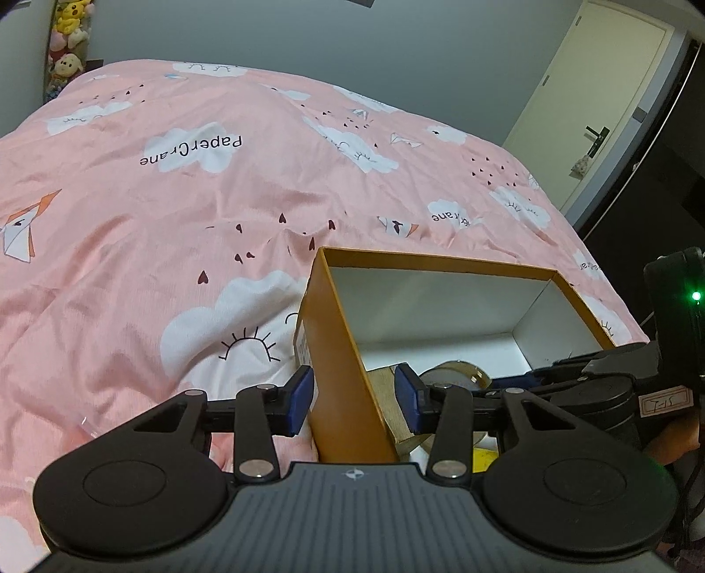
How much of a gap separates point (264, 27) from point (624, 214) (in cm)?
239.8

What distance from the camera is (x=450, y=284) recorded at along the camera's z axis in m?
0.301

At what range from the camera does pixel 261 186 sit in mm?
427

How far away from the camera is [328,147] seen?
1.746ft

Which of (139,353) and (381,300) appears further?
(381,300)

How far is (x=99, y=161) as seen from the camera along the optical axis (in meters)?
0.356

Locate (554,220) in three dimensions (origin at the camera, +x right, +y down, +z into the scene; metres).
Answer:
(0.629, -0.235, 0.877)

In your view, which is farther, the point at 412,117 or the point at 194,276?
the point at 412,117

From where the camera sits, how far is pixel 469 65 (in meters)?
1.741

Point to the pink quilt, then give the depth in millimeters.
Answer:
(176,198), 368 millimeters

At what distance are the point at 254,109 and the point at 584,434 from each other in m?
0.594

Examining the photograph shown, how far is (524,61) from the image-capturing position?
173.7 centimetres

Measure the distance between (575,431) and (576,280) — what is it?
78.4cm

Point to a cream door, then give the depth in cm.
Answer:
(591,102), 152.0 cm

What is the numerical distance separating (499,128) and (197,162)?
98.56 inches

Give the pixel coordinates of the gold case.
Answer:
(454, 375)

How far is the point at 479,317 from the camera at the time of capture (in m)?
0.356

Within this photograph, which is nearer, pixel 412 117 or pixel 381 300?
pixel 381 300

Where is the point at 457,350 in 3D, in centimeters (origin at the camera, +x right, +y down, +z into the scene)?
(11.7, 6.2, 35.7)

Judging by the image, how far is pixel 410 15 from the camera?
4.685 feet
